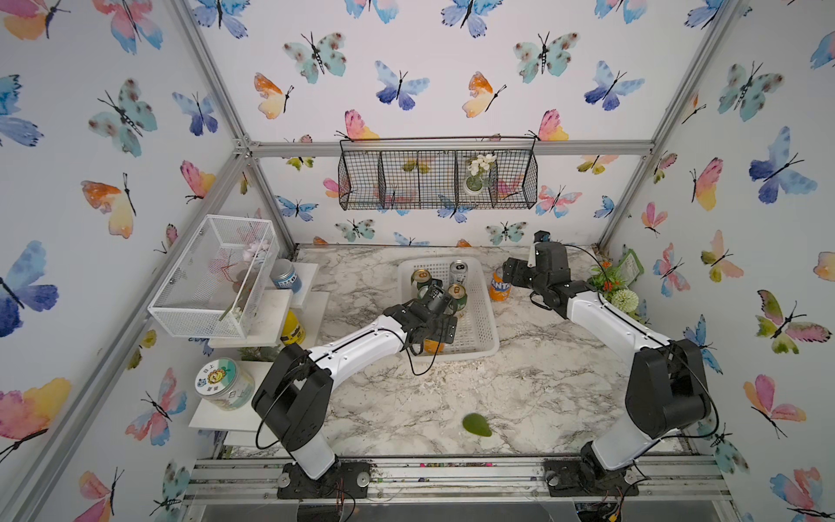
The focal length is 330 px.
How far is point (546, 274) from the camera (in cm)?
69.3
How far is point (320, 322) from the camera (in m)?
1.012
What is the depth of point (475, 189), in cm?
97.6
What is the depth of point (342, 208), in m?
0.941
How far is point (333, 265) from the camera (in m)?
1.184
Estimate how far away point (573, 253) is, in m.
1.217
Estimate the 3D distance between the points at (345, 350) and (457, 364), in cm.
49.4
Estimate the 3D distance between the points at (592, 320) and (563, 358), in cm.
41.1
